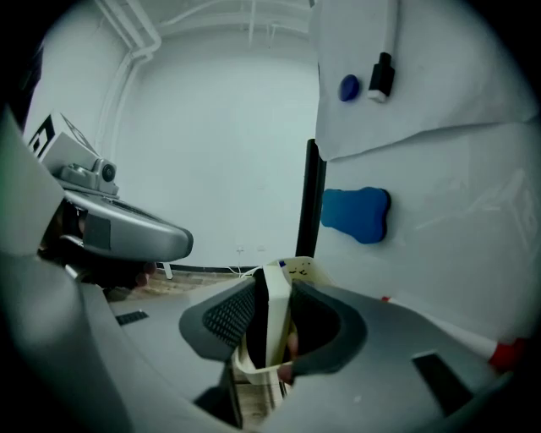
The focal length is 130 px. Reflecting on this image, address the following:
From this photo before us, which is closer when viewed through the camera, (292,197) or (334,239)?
(334,239)

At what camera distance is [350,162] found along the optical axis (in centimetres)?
10.3

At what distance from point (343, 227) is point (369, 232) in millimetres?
27

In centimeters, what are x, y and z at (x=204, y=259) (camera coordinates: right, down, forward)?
(-84.5, 56.6, 147.6)

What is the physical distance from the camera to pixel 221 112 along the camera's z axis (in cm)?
112.9

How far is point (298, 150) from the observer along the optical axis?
1.353 metres

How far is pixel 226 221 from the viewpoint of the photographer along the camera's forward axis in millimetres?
1410

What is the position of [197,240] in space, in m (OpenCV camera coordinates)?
(-0.894, 0.313, 1.408)

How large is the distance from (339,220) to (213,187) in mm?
1414

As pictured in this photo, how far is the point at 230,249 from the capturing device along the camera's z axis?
1.494 meters

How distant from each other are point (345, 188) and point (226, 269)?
67.85 inches

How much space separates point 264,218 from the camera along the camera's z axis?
1.468 metres

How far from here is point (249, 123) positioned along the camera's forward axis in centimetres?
121.0

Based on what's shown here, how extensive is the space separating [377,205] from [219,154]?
1.468 metres

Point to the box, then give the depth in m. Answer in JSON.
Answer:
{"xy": [302, 267], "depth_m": 0.168}

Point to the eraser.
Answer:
(276, 326)

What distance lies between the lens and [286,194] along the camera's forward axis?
4.738 feet

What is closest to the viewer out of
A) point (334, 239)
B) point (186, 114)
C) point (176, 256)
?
point (176, 256)

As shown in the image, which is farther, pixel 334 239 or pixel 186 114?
pixel 186 114
